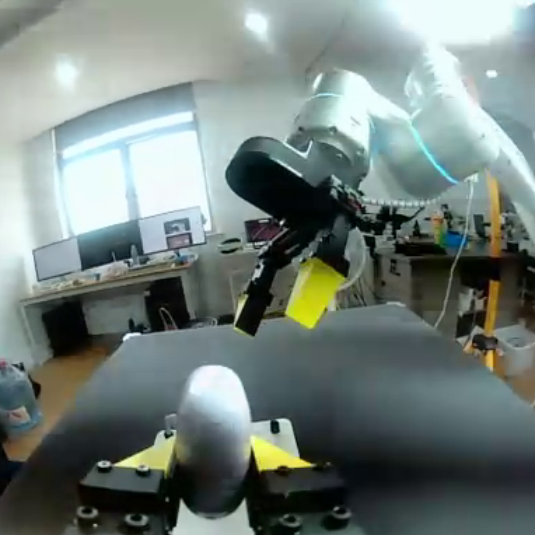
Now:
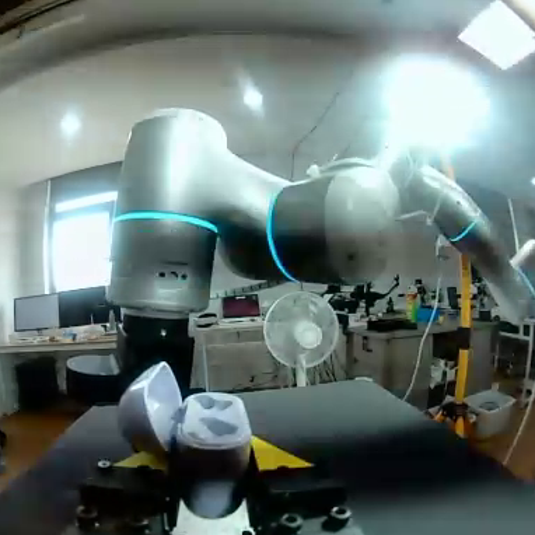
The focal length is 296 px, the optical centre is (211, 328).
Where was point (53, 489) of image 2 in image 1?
[85, 438]
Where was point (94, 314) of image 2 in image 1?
[115, 251]
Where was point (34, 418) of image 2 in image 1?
[66, 362]
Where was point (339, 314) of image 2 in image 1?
[366, 236]
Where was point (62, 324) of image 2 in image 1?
[84, 265]
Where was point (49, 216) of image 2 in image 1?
[58, 163]
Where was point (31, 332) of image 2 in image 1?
[54, 279]
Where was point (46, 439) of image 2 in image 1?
[80, 382]
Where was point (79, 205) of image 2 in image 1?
[87, 147]
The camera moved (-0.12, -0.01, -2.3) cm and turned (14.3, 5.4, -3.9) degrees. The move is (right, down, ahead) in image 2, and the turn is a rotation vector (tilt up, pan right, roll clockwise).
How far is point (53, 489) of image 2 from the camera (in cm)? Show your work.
Match in image 1: (85, 438)
Lens distortion: too large to triangulate
Estimated depth ~ 31.2 cm
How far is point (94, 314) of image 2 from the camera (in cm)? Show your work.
Match in image 1: (115, 251)
Lens distortion: too large to triangulate
Estimated depth ~ 252.4 cm
